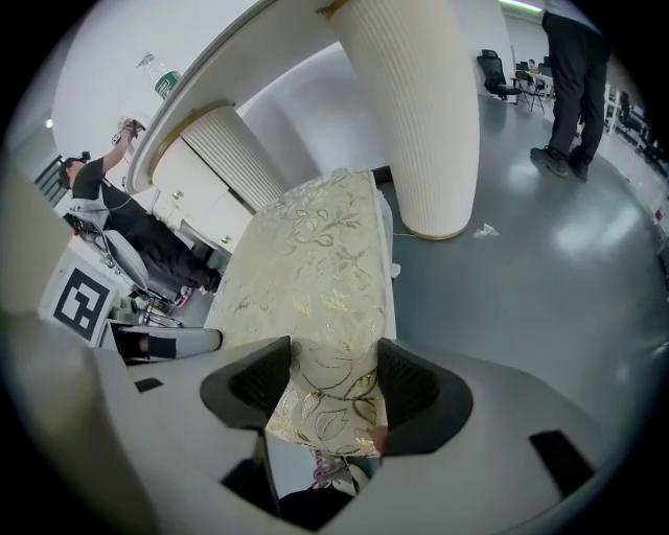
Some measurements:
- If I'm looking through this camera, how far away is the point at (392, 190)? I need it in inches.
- 30.2 in.
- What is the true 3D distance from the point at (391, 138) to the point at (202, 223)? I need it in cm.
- 63.7 cm.
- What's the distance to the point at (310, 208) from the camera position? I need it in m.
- 0.160 m.
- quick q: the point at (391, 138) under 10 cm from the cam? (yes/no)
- No.
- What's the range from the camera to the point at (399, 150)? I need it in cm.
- 35.2 cm.
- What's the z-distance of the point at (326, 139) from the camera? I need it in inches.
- 26.5 in.
